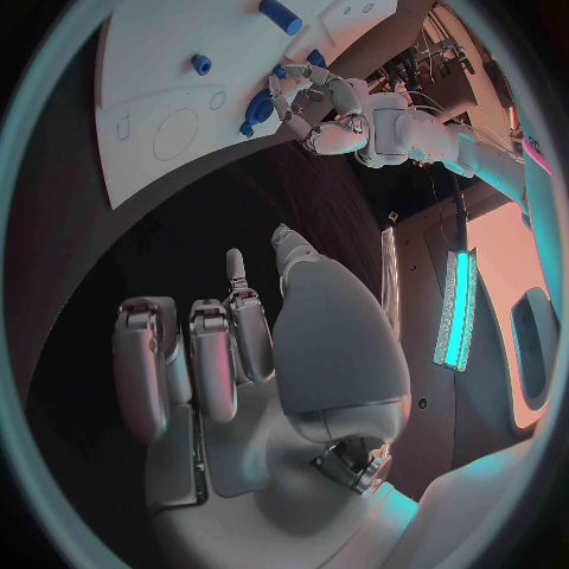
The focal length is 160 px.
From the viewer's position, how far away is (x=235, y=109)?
6.86 inches

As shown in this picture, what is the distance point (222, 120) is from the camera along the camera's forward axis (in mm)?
175

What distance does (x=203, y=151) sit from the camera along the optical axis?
0.659 feet

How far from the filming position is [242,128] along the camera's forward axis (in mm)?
223

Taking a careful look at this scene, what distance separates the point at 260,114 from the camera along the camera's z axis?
20.6 centimetres

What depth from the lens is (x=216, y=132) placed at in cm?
18.8

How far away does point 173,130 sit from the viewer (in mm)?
125

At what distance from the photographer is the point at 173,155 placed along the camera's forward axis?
0.514 ft
